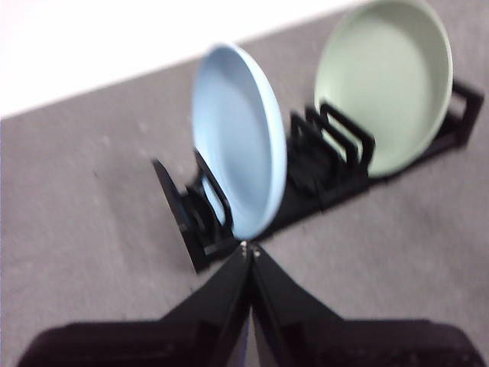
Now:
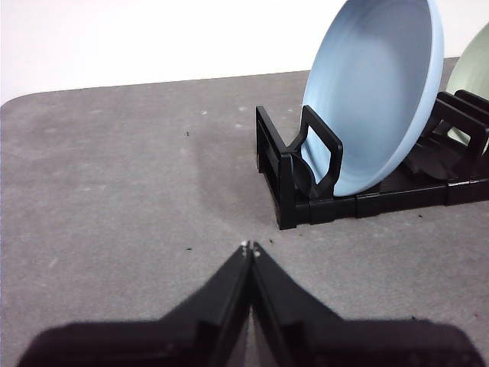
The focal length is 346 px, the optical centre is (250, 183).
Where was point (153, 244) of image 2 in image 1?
[93, 320]
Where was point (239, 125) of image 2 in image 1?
[144, 151]
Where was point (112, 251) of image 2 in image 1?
hidden
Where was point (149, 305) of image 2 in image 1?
out of view
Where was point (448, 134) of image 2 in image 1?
[324, 135]
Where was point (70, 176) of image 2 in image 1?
out of view
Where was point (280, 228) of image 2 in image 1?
[197, 273]
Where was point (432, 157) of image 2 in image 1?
[310, 168]
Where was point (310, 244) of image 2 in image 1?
hidden
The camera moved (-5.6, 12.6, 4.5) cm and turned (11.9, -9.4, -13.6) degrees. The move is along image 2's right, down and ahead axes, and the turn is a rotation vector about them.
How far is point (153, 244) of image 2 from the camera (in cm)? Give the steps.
Same point in image 1: (93, 320)
Lens distortion: small
Without the rotation = (93, 320) rotated by (-11.9, 9.4, 13.6) degrees = (109, 361)
Shift in y = 361 - 244 = 117 px
Pixels from centre = 361 - 183 = 178 px
Depth = (focal length * move down - pixels from centre * move ahead) / shift = (346 * 12.6 - 178 * 4.5) / 117 = (4359.6 - 801) / 117 = 3558.6 / 117 = 30.4 cm
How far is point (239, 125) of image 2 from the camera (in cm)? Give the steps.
Same point in image 1: (144, 151)
Lens distortion: small
Without the rotation = (144, 151) rotated by (-11.9, 9.4, 13.6) degrees = (205, 206)
Shift in y = 206 - 125 = 81 px
Pixels from centre = 206 - 183 = 23 px
Depth = (focal length * move down - pixels from centre * move ahead) / shift = (346 * 12.6 - 23 * 4.5) / 81 = (4359.6 - 103.5) / 81 = 4256.1 / 81 = 52.5 cm
